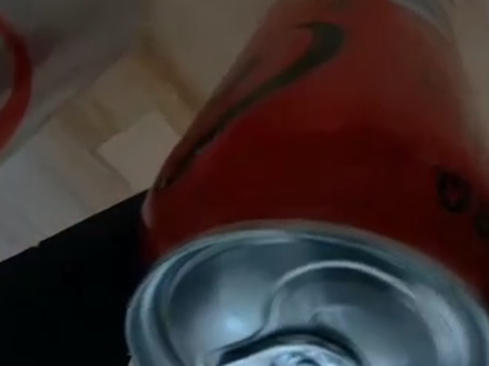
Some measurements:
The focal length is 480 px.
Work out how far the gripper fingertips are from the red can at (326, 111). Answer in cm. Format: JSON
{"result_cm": 3.7}
